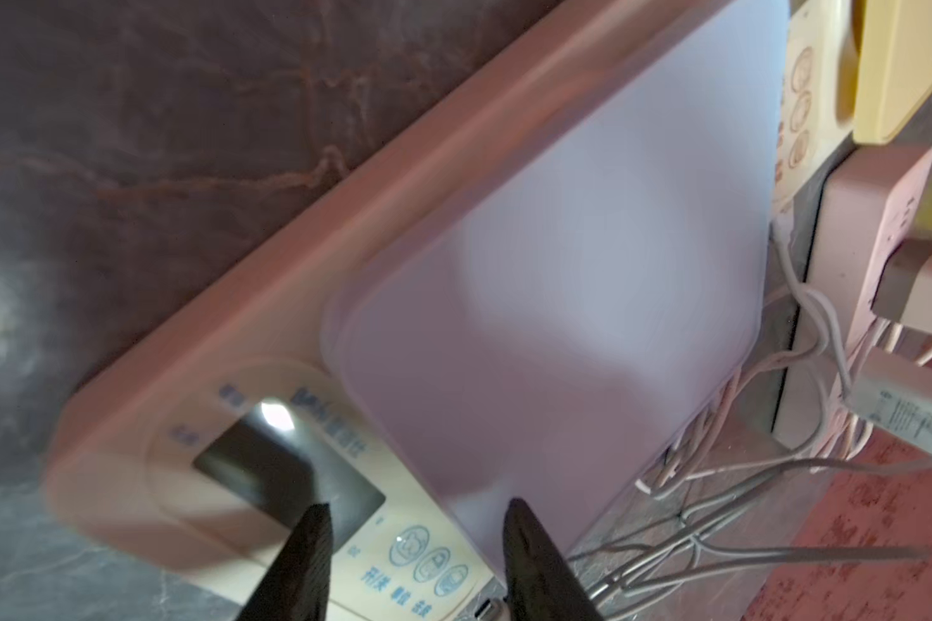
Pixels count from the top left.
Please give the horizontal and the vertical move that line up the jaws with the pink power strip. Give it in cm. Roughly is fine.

It needs 22 cm to the right and 3 cm up.

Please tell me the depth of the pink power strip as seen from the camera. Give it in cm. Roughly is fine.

Depth: 21 cm.

